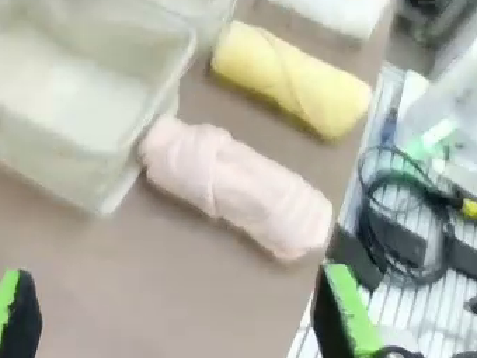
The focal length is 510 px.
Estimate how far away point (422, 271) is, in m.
0.793
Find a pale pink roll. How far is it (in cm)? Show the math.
Location: (211, 170)
Opposite edges: (221, 217), (259, 154)
Size in pixels = sqrt((259 - 221)^2 + (217 - 154)^2) = 74 px
Real size ≈ 8.4 cm
Depth = focal length * real size / size in pixels = 510 * 8.4 / 74 = 57.9 cm
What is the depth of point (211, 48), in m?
0.751
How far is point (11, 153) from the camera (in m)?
0.557
